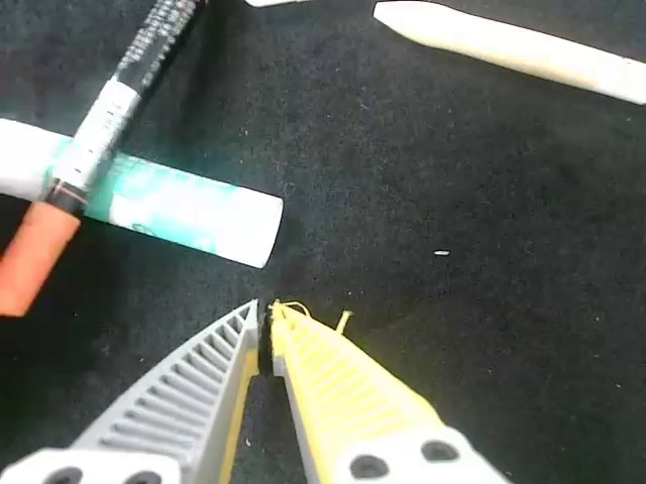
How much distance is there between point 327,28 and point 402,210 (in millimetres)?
65

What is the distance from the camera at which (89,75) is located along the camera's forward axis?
0.508 feet

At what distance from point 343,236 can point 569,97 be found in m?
0.085

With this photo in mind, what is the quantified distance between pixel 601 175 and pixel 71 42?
17.9 cm

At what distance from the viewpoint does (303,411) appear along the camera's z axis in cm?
9.5

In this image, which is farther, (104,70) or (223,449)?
(104,70)

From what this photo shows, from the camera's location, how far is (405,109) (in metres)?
0.148

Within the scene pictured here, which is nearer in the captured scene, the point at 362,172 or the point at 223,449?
the point at 223,449

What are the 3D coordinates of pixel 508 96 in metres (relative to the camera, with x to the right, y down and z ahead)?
(0.063, -0.045, 0.148)

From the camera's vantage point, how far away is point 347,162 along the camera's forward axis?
14.8cm

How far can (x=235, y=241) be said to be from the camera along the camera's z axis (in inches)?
5.43

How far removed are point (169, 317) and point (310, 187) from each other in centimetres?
6.1

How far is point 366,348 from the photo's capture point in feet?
0.471

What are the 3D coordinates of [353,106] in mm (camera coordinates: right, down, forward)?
(14, -42, 149)

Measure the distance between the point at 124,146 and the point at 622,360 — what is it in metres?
0.169

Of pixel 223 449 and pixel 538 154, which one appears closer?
pixel 223 449

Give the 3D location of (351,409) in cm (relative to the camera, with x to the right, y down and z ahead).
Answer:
(0.8, 3.5, 9.1)

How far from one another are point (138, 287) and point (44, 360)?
37mm

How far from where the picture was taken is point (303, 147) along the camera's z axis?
150 mm

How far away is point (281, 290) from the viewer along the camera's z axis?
14.5cm

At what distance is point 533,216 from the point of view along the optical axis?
14.4 cm
